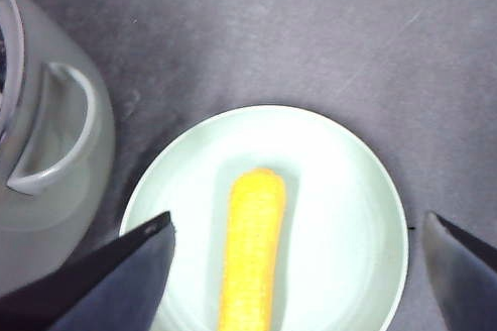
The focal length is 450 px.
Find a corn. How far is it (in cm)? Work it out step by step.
Pixel: (256, 206)
Edges: (224, 270), (272, 276)
Apparent size = sqrt((272 - 224)**2 + (276 - 270)**2) = 48 px
Physical size ~ 3.2 cm
Distance from the camera = focal length * physical size / apparent size = 450 * 3.2 / 48 = 30.0 cm
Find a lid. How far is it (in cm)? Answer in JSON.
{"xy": [3, 34], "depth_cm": 25.6}
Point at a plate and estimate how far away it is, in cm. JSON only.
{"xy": [342, 264], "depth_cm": 32.8}
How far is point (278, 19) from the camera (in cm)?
40.9
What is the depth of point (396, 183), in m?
0.351
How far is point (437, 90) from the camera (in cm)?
37.6
